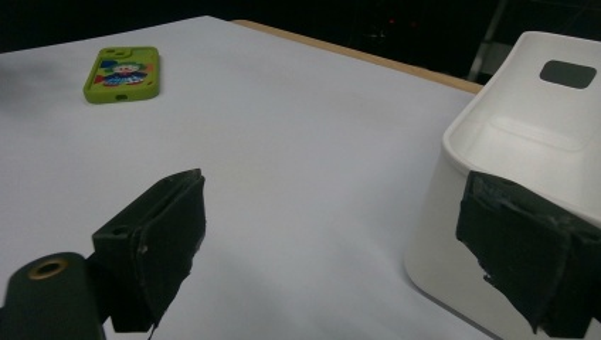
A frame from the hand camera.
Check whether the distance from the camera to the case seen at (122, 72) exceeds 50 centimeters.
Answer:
no
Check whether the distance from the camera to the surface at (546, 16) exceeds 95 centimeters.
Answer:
yes
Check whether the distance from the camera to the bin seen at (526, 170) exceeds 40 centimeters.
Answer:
no
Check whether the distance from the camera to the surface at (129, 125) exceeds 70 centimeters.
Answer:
no
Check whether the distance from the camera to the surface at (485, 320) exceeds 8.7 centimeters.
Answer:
yes
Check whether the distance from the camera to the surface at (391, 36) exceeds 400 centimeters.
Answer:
no
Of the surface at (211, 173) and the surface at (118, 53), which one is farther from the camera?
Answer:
the surface at (118, 53)
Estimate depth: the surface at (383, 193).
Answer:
24.8 centimeters
